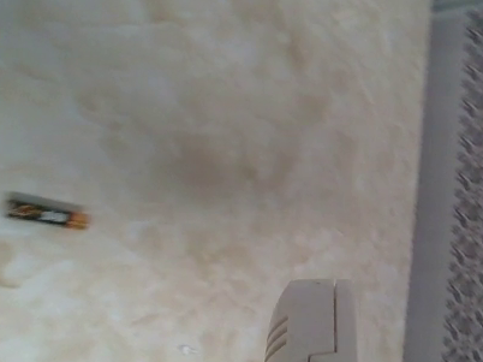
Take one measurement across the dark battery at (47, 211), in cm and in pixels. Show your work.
Physical span ≈ 4.5 cm
Opposite edges: (7, 204), (89, 219)
Span in the image = √((89 - 7)² + (219 - 204)²) = 83 px
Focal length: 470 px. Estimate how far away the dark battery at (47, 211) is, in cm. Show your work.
Depth = focal length × physical span / span in the image = 470 × 4.5 / 83 = 25.5 cm
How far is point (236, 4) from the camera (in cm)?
37.7
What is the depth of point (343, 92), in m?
0.525
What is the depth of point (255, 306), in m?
0.419
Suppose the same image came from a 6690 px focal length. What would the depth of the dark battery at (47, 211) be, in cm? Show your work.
Depth = focal length × physical span / span in the image = 6690 × 4.5 / 83 = 362.7 cm
